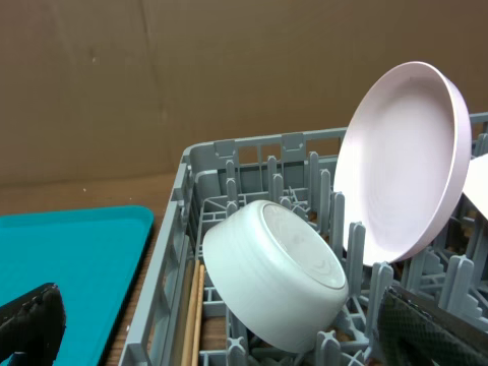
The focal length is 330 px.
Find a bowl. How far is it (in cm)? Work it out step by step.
Location: (276, 272)
Edges: (222, 220), (327, 325)
Apparent size = √((327 - 222)² + (325 - 220)²) = 148 px
Real size ≈ 10.1 cm
Distance = focal length × real size / apparent size = 330 × 10.1 / 148 = 22.5 cm
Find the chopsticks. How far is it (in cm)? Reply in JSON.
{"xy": [193, 315], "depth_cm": 29.2}
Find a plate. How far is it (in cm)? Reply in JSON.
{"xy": [406, 158], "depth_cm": 30.1}
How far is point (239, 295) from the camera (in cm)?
21.3
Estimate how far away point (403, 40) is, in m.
0.525
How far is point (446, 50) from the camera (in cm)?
52.7
